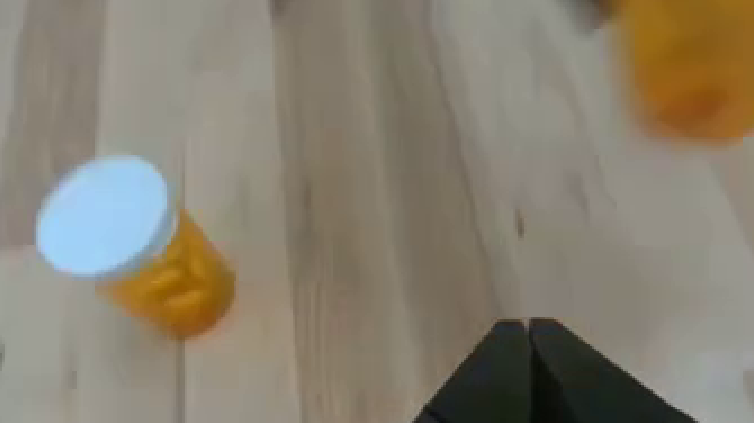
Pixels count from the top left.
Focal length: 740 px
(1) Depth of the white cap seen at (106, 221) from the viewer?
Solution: 234 mm.
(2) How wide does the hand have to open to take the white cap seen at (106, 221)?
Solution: 43 mm.
